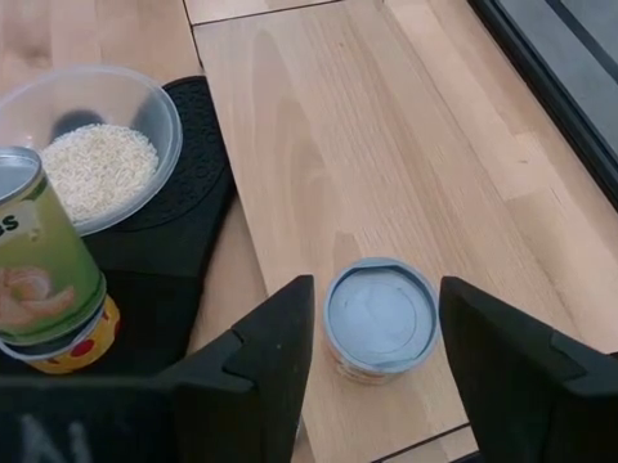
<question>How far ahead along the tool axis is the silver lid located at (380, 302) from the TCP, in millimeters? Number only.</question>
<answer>107</answer>
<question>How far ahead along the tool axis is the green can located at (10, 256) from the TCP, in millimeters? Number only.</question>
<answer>99</answer>
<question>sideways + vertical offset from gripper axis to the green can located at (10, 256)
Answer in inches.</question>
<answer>left 7.1, down 1.3</answer>
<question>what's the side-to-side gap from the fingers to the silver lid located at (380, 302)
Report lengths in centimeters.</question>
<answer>right 1.2</answer>
